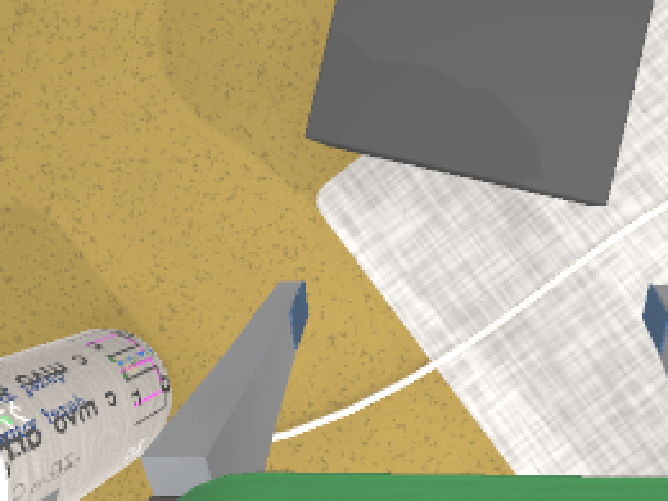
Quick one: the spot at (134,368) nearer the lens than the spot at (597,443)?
no
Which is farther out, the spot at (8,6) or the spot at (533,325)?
the spot at (8,6)
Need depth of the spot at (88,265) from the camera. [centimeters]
about 34.3 centimetres
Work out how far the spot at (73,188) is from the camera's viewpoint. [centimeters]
about 34.3 centimetres
